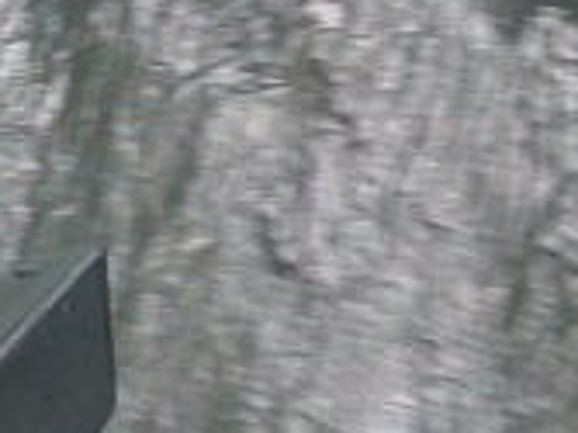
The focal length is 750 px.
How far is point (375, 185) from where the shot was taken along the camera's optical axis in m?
0.142

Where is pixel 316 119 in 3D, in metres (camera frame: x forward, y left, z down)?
(0.150, -0.006, -0.019)

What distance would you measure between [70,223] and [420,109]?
0.232 ft

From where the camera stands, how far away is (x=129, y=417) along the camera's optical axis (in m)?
0.123

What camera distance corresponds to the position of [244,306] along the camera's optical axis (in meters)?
0.131

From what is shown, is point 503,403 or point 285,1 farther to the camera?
point 285,1

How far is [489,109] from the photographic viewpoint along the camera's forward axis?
5.87 inches

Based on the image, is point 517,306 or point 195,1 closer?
point 517,306

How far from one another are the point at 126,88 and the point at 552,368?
0.324ft

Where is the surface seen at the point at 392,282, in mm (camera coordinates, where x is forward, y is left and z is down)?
(132, -19, 12)

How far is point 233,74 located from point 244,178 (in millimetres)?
26

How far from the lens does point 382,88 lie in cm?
15.3

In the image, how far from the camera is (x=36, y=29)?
0.544ft

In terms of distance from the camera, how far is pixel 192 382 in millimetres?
125

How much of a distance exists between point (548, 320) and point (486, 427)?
0.022 metres

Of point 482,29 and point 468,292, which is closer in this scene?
point 468,292

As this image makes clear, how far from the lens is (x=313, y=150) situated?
146 millimetres

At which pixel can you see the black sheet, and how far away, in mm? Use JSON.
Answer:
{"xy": [389, 105], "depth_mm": 151}
